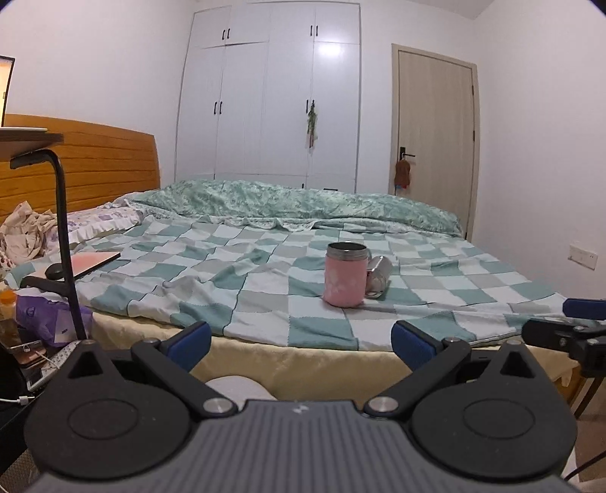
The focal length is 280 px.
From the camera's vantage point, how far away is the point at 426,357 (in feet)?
0.335

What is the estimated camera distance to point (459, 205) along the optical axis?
2.343 meters

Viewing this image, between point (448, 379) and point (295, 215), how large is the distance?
1247 mm

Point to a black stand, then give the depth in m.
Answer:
(63, 235), 0.295 m

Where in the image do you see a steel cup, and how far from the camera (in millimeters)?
(379, 274), 576 millimeters

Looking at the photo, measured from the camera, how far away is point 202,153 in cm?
238.6

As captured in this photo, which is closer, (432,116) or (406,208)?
(406,208)

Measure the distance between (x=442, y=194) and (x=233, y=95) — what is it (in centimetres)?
210.6

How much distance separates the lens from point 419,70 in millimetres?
2052

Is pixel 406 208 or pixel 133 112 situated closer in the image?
pixel 406 208

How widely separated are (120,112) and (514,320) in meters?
2.277

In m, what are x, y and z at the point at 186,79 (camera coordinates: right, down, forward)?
(-1.130, -1.685, 2.199)

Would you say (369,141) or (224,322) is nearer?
(224,322)

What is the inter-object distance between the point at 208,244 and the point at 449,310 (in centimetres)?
75.7

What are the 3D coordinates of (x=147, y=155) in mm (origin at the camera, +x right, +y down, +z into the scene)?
(-1206, -762, 1870)

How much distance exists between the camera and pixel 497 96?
1.777 metres

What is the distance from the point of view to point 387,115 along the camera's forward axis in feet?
7.193

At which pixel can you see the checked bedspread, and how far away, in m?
(227, 288), 0.553 m

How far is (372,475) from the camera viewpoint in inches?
1.52

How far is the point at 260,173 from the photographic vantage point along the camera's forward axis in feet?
7.876
